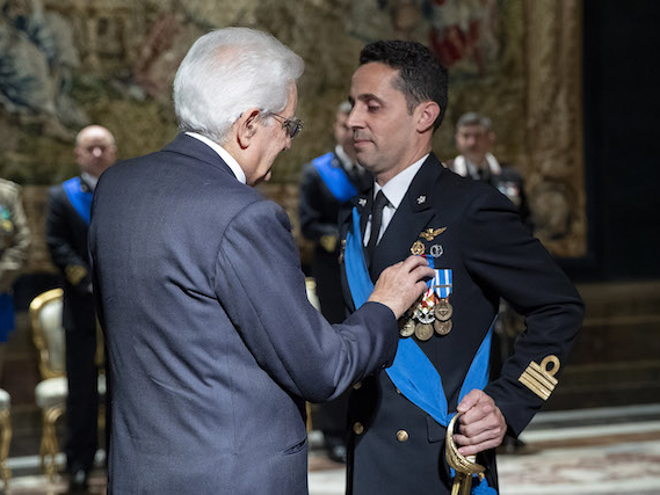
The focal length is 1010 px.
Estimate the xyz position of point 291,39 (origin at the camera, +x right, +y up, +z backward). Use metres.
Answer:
(-0.25, 1.35, -6.54)

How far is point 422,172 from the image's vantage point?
2197mm

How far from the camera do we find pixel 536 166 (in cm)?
701

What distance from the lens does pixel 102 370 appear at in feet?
19.2

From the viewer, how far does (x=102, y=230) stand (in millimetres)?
1746

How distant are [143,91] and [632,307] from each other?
3717 millimetres

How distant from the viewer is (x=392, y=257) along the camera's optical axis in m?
2.14

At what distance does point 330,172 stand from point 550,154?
6.85 feet

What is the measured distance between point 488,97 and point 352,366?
548 centimetres

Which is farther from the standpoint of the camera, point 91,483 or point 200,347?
point 91,483

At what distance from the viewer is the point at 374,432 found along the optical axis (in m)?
2.09

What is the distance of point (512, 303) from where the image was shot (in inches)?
81.0

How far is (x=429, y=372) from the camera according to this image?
80.6 inches

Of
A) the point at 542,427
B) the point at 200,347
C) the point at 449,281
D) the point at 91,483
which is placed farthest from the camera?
the point at 542,427

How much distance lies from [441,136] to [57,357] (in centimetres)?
291

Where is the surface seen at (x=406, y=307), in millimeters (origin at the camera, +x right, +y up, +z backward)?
(140, -110, -1835)

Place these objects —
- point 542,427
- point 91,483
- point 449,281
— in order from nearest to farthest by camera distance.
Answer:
1. point 449,281
2. point 91,483
3. point 542,427

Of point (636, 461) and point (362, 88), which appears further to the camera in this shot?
point (636, 461)

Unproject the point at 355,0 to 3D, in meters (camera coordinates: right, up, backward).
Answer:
(0.17, 1.64, -6.67)

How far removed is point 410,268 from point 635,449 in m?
4.25

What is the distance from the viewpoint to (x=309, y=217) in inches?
224

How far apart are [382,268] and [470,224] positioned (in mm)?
218

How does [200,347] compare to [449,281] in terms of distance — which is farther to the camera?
[449,281]
